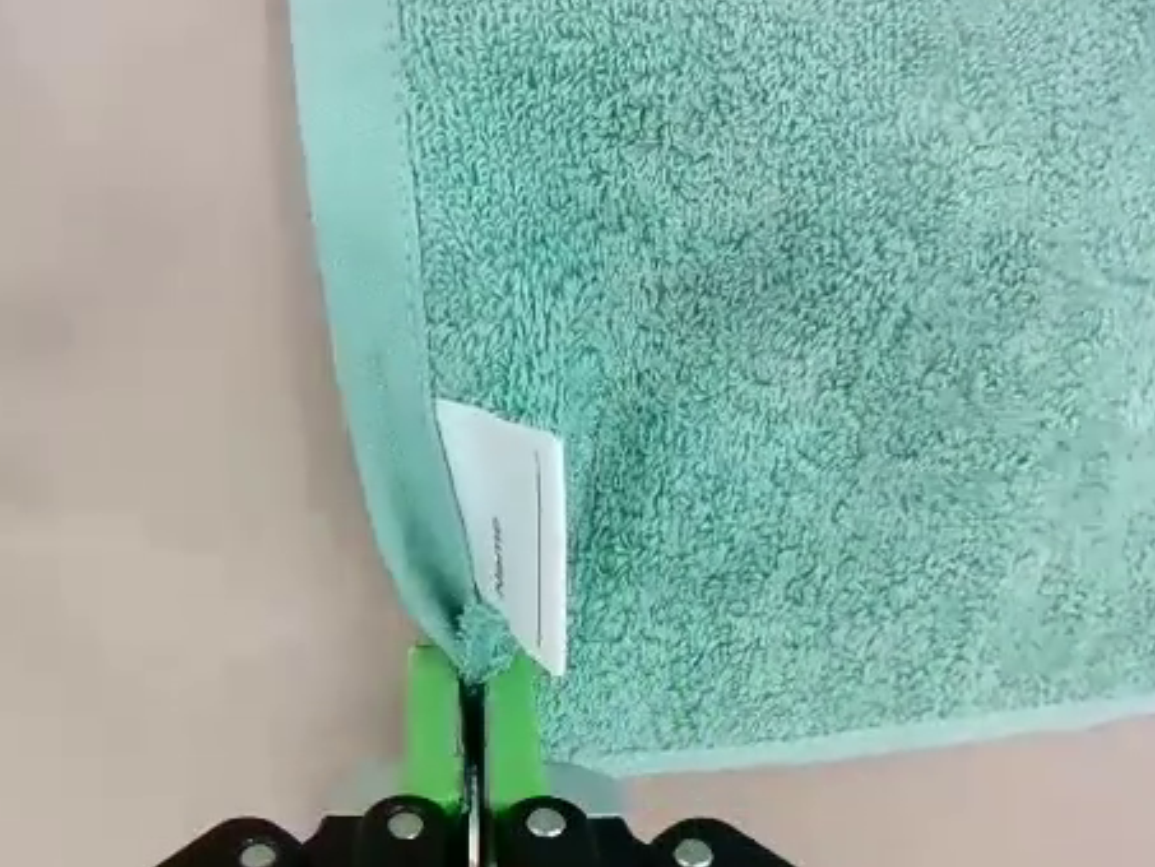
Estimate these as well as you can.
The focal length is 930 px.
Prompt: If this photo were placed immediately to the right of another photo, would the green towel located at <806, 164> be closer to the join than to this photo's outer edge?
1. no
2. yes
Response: 1. no

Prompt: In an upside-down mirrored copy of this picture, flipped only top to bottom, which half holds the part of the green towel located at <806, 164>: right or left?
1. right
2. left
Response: 1. right

